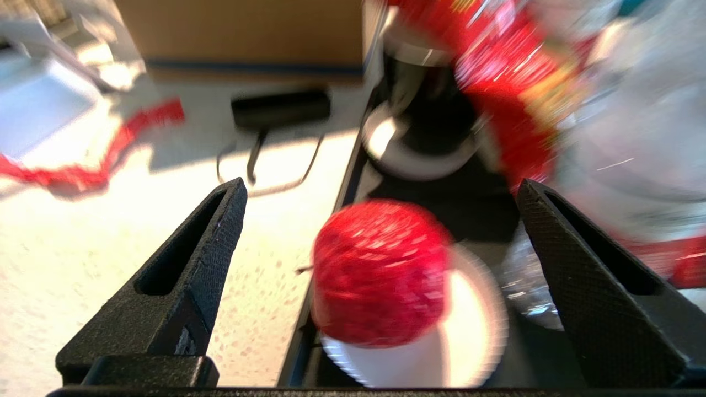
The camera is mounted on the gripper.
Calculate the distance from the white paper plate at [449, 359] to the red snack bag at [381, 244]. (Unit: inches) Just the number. 3.5
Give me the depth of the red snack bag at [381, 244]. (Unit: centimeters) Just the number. 18.0
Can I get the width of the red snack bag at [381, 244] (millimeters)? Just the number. 68
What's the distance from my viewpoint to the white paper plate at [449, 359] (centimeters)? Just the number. 21.0
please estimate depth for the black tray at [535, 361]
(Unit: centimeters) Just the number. 21.5
